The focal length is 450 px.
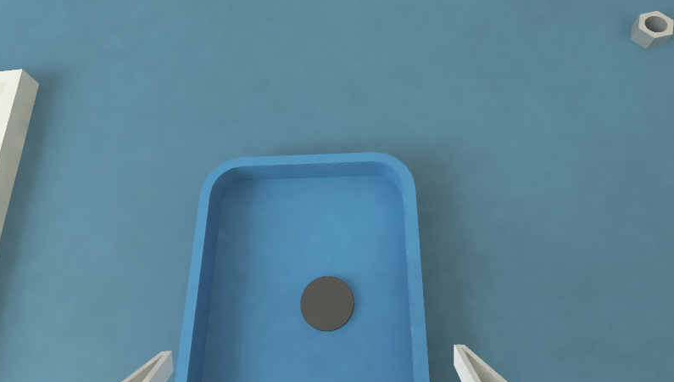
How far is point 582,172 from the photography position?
208 millimetres

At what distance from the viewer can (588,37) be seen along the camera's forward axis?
23.7cm

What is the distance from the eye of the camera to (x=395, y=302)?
190 mm

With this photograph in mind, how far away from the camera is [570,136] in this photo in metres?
0.215

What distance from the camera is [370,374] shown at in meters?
0.180

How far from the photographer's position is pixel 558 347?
0.180 meters

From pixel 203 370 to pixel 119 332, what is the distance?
44mm

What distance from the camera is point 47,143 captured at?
241 millimetres

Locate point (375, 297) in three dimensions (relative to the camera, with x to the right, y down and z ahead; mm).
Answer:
(17, 46, 191)

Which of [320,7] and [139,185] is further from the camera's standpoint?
[320,7]

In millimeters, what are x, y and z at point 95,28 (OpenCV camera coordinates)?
(-146, -98, 271)

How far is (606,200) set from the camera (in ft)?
0.661

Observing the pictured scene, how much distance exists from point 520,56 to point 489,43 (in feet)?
0.057

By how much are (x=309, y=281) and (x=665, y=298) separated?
5.83 inches

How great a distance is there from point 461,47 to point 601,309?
5.71 inches
